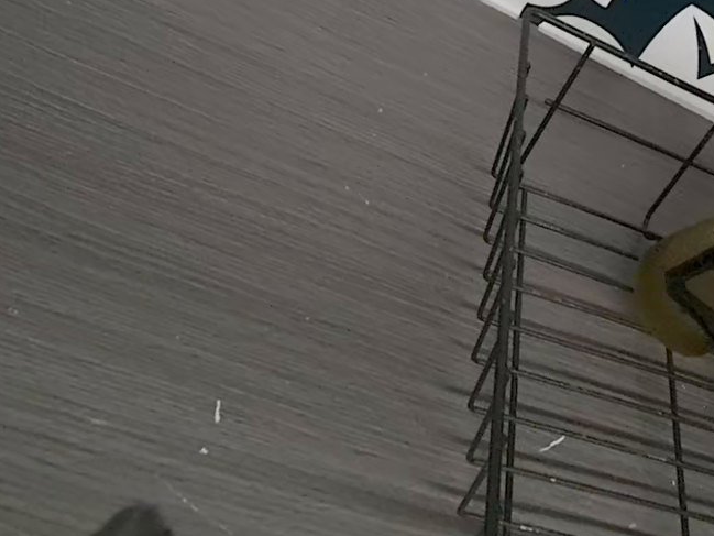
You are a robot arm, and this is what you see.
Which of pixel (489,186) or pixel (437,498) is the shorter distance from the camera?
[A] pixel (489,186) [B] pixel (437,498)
[B] pixel (437,498)
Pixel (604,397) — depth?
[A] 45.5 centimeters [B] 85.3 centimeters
[A] 45.5 centimeters
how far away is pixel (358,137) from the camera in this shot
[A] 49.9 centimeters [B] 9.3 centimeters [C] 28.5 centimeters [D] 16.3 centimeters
[A] 49.9 centimeters
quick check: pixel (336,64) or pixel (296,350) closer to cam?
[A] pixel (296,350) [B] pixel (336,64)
[A] pixel (296,350)
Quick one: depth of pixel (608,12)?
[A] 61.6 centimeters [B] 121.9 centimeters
[A] 61.6 centimeters
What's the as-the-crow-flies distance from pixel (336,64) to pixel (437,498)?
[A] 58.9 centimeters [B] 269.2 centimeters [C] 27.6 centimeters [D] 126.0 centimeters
[C] 27.6 centimeters
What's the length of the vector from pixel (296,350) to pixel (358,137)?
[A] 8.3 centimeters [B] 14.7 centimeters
[B] 14.7 centimeters
